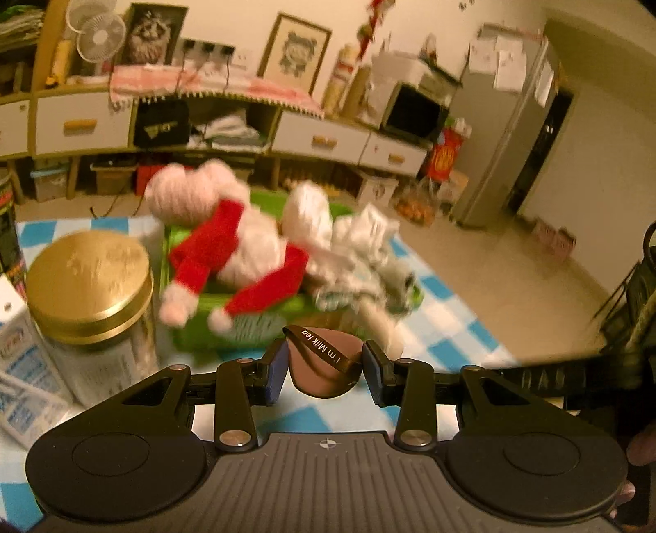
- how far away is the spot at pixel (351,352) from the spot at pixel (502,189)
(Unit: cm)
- Around 225.3 cm.
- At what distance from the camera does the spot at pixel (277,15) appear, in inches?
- Around 37.9 in.
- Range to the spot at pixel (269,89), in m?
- Around 1.017 m.
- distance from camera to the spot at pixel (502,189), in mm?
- Around 1903 mm.
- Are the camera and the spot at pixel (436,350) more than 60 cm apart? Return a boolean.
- False
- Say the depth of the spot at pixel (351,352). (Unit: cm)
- Around 15.7 cm.
